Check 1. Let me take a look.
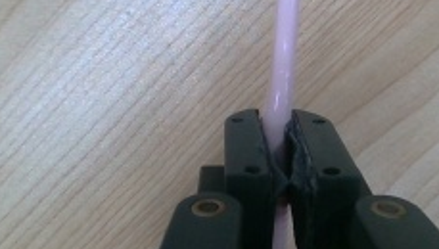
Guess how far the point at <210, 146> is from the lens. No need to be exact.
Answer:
14 cm.
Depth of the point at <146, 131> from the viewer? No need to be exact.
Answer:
Maybe 14 cm.
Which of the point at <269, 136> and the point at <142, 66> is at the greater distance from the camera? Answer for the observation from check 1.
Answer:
I think the point at <142, 66>.
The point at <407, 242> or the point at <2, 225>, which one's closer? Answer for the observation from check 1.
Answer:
The point at <407, 242> is nearer.
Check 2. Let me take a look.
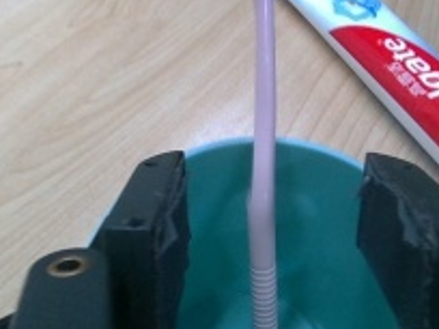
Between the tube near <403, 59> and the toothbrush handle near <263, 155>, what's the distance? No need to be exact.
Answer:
Estimated: 17 cm.
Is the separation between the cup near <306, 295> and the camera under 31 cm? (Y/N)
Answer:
Y
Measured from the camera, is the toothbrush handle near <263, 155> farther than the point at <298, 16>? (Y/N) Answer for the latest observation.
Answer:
N
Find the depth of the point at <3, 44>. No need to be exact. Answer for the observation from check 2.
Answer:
Looks like 28 cm.
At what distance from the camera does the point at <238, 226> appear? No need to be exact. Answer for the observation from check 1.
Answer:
Roughly 7 cm from the viewpoint.
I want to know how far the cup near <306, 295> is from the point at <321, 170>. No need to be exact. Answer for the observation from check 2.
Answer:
Estimated: 7 cm.
